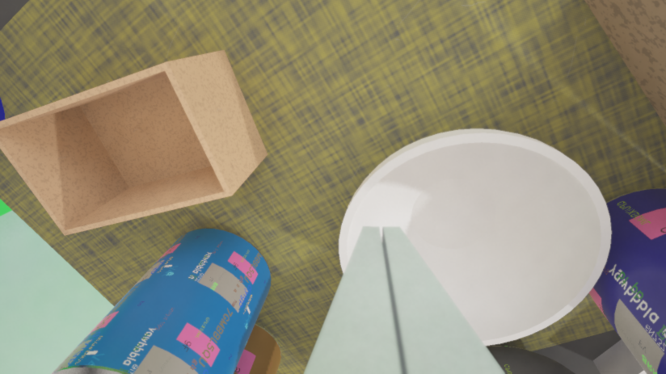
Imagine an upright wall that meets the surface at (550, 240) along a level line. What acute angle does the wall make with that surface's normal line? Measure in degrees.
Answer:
41°
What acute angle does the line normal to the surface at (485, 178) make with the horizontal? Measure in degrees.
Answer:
64°
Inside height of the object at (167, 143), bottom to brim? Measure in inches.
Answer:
2 in
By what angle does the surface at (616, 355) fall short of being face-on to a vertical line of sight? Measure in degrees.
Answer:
90°
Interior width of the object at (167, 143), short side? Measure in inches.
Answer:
2 in
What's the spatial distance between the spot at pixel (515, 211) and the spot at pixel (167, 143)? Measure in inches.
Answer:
8 in
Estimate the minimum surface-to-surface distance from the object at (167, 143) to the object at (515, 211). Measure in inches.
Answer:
2 in
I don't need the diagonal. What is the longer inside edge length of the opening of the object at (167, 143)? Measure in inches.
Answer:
4 in
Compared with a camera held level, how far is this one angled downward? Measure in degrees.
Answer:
62°
